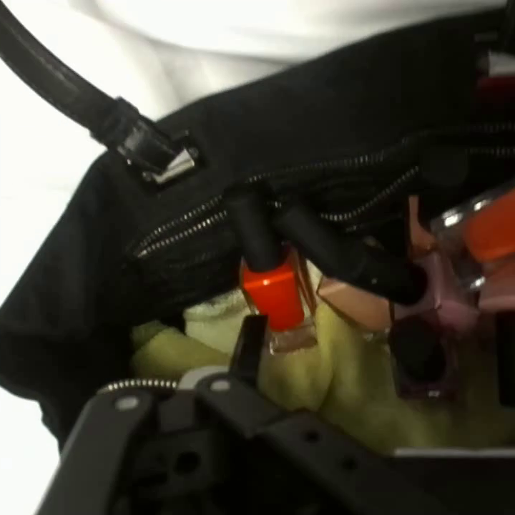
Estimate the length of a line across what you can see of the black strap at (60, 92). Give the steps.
Physical size ≈ 1.3 cm
Opposite edges: (51, 104), (76, 73)
Size in the image = sqrt((76 - 51)^2 + (104 - 73)^2) = 40 px
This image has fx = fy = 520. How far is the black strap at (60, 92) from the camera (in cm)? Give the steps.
Distance from the camera = focal length * physical size / size in the image = 520 * 1.3 / 40 = 16.9 cm
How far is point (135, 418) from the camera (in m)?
0.102
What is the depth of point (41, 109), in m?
0.266
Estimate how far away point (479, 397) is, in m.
0.225
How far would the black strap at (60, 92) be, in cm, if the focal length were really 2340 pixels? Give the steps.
Distance from the camera = focal length * physical size / size in the image = 2340 * 1.3 / 40 = 76.0 cm
